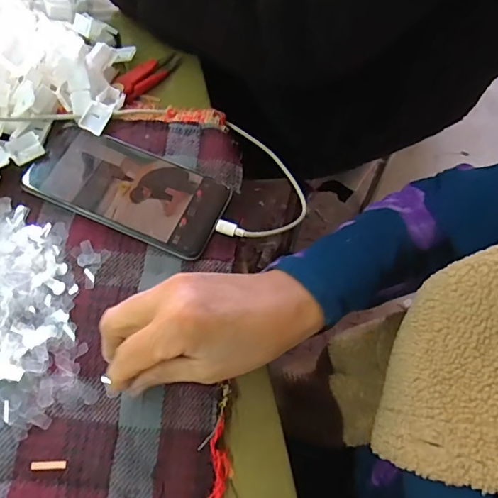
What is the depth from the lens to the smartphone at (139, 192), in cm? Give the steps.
Edges: (31, 164), (209, 239)
Actual span across the view ≈ 16.1 cm
Apparent span = √((209 - 31)² + (239 - 164)²) = 193 px
Focal length ≈ 450 px
Distance = focal length × actual span / apparent span = 450 × 16.1 / 193 = 37.5 cm
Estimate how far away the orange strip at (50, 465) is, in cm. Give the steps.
Edges: (30, 466), (66, 465)
Actual span across the view ≈ 2.4 cm
Apparent span = √((66 - 30)² + (466 - 465)²) = 36 px
Distance = focal length × actual span / apparent span = 450 × 2.4 / 36 = 30.0 cm
